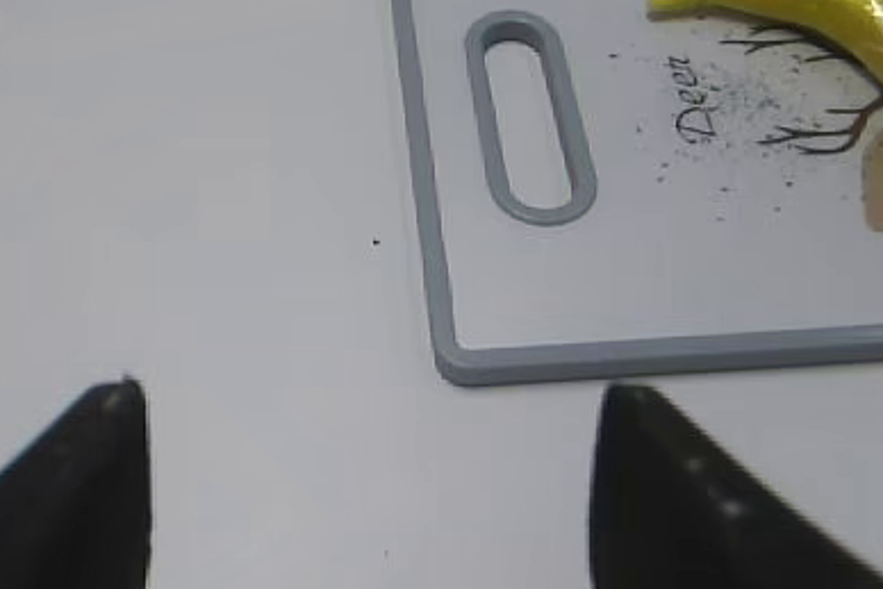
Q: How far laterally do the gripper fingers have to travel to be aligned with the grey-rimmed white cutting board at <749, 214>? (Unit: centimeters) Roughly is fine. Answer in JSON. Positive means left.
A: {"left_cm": -14}
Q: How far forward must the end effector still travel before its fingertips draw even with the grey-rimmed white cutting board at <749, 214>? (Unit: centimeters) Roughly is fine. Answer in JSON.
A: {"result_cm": 27}
